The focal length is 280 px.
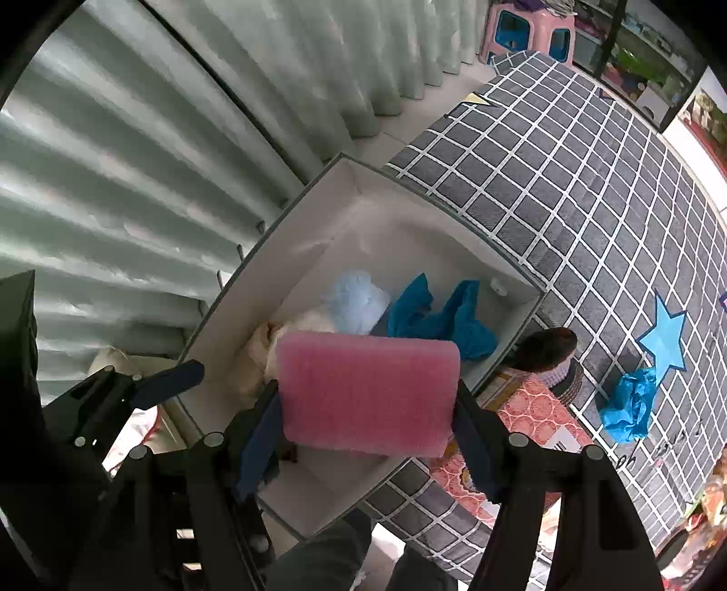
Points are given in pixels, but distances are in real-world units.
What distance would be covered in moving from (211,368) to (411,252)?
258 mm

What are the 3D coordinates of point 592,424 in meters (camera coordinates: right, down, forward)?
(0.264, 0.133, 0.227)

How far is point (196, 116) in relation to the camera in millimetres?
462

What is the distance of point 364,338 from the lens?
4.23 inches

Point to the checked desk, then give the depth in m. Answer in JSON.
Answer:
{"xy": [568, 190], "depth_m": 0.262}

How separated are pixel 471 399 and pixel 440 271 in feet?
0.66

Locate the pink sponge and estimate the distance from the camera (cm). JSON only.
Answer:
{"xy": [369, 392], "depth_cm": 10.3}

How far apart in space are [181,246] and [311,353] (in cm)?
81.5

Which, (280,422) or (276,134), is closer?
(280,422)

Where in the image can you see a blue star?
(665,341)

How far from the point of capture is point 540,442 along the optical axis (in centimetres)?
11.7

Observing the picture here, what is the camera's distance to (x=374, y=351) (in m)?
0.10

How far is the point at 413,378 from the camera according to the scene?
0.10m

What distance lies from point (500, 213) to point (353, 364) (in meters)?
0.27

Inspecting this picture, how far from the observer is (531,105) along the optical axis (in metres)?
0.28

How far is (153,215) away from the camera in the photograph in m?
0.55

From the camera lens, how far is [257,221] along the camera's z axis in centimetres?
94.3

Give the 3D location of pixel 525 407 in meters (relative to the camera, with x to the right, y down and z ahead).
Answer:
(0.083, 0.050, 0.122)

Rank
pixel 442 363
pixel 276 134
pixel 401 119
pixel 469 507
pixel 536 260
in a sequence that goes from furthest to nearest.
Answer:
pixel 401 119 > pixel 276 134 > pixel 536 260 > pixel 469 507 > pixel 442 363

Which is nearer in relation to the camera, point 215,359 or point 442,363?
point 442,363
